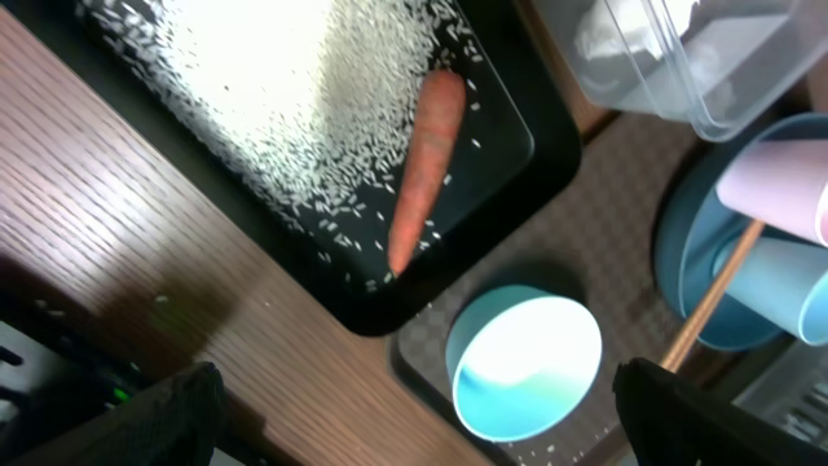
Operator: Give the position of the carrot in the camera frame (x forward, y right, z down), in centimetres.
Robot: 23.9, 1.4, -7.3
